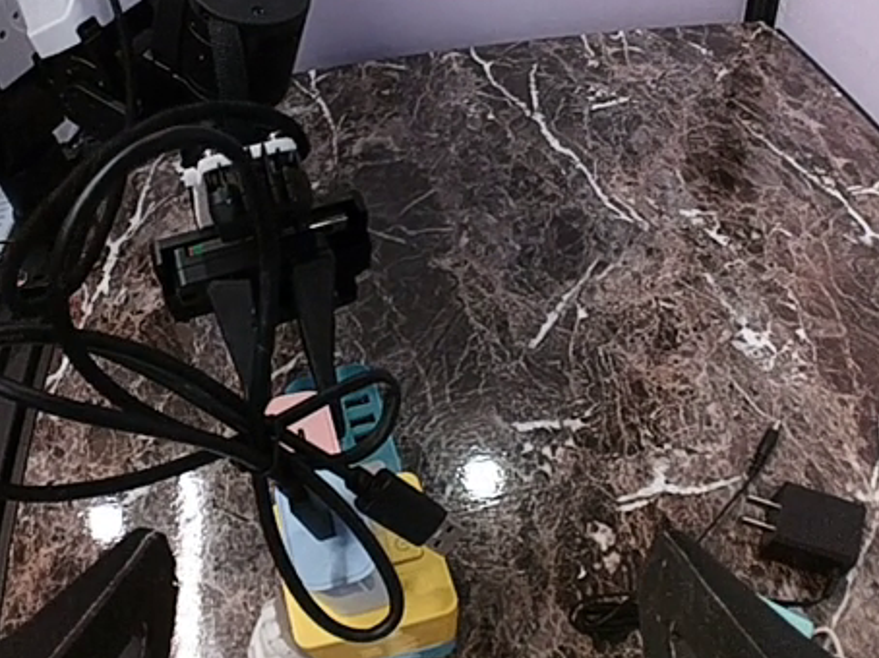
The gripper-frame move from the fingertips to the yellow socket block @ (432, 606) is 1 centimeter right, 12 centimeters down and 7 centimeters forward.
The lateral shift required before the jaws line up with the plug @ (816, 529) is 20 centimeters right.
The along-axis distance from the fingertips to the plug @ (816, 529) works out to 11 centimeters.
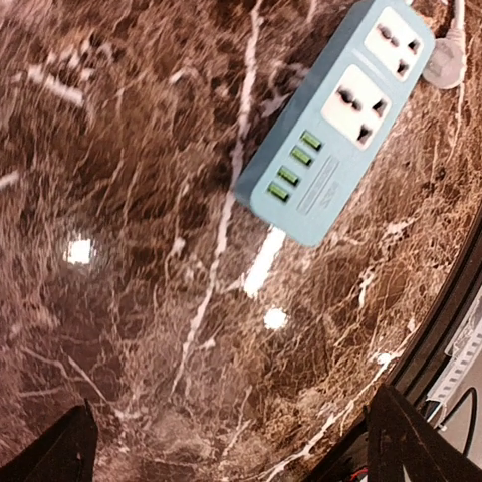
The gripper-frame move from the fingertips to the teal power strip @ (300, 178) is 4 centimeters right, 5 centimeters up and 10 centimeters forward.
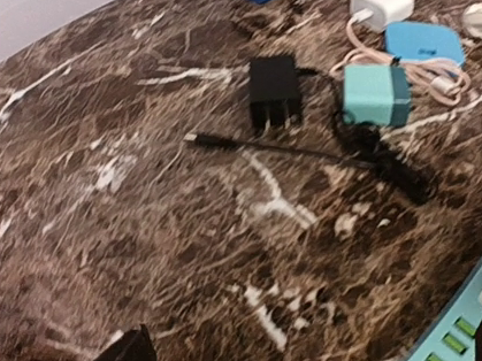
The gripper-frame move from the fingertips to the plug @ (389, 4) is 9 centimeters right, 7 centimeters up and 29 centimeters forward.
